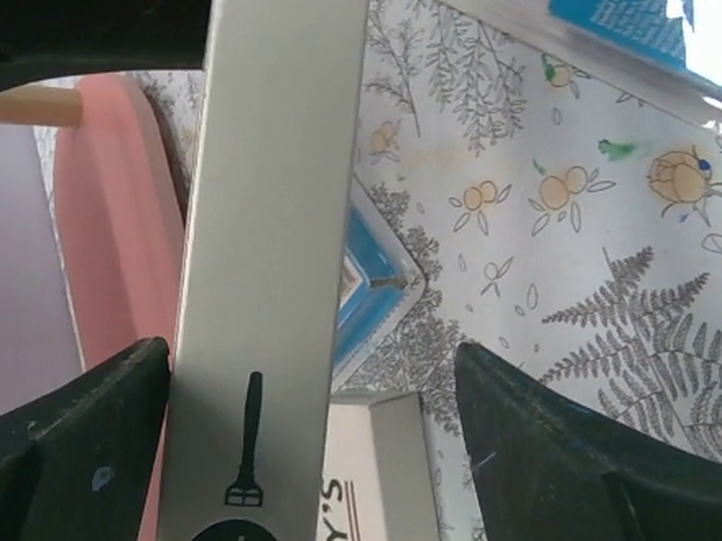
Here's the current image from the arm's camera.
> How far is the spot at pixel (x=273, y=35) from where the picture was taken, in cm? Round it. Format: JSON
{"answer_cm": 13}
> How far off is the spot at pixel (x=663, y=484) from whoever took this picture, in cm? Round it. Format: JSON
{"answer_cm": 7}
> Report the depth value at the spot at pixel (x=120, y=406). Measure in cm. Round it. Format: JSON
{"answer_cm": 11}
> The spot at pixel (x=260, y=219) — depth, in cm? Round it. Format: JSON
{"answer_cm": 13}
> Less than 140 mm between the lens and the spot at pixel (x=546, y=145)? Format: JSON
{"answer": false}
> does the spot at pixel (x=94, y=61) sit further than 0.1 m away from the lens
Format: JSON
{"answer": true}
